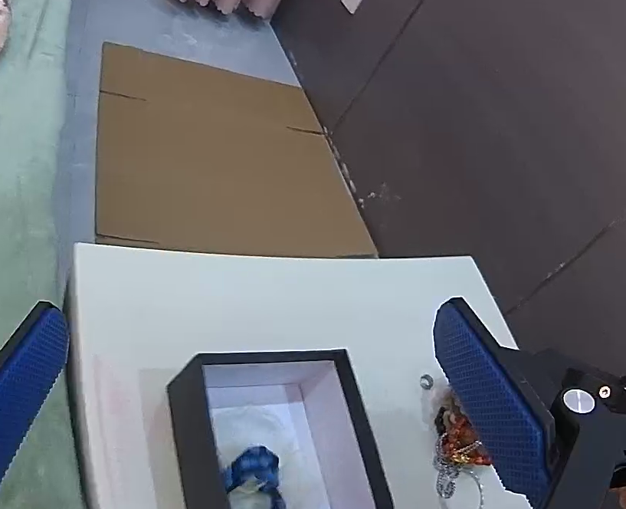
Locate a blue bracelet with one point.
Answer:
[266,479]

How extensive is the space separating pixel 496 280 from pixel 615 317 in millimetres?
278

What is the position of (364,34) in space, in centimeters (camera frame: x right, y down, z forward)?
(16.7, -64.4, 128.7)

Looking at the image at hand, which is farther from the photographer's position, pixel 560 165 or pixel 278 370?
pixel 560 165

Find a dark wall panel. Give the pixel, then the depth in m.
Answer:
(555, 67), 0.799 m

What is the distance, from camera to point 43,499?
8.20 inches

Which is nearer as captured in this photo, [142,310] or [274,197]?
[142,310]

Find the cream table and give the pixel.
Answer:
[249, 297]

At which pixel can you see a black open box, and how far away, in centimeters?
[188, 450], 25.0 centimeters

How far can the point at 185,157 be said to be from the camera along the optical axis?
1074 millimetres

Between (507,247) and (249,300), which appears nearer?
(249,300)

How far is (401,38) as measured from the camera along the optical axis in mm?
1160

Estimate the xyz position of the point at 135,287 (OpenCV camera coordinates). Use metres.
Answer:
(-0.124, 0.026, 0.316)

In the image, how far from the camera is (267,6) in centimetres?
160.0

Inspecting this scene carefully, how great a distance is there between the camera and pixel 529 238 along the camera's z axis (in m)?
0.862

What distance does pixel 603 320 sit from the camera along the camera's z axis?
0.724 meters

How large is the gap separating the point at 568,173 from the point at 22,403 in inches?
35.92

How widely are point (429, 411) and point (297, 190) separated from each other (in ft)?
2.909

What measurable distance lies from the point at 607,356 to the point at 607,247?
0.627 ft

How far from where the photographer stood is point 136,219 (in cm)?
90.6

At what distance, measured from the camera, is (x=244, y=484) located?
25.5cm
